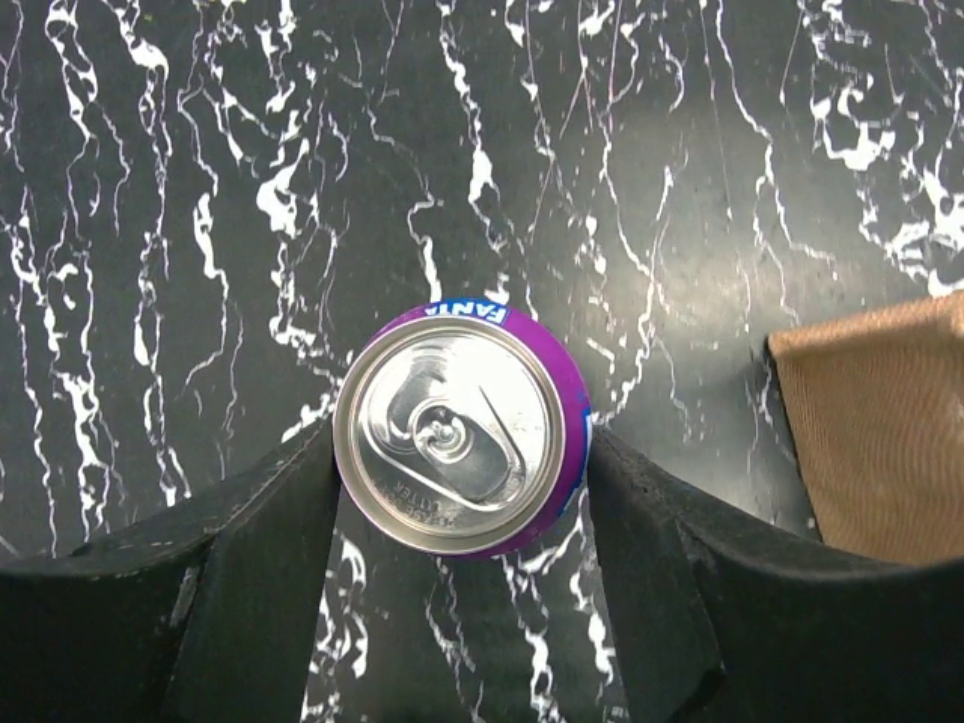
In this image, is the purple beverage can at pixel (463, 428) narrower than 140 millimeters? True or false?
True
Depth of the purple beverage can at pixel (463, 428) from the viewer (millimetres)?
That's 129 millimeters.
